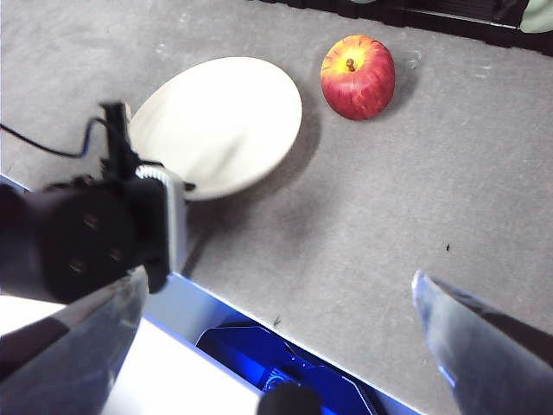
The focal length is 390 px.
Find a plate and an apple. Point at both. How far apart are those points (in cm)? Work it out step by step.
Plate: pixel (224, 120), depth ≈ 45.5 cm
Apple: pixel (358, 77), depth ≈ 34.7 cm
Offset in the image plane ≈ 13.6 cm
Depth offset = 45.5 - 34.7 = 10.8 cm
Straight-line distance = √(offset in the image plane² + depth offset²) = √(13.6² + 10.8²) = 17.4 cm
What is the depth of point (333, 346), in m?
0.333
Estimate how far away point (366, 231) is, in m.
0.359
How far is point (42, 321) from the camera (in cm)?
9.3
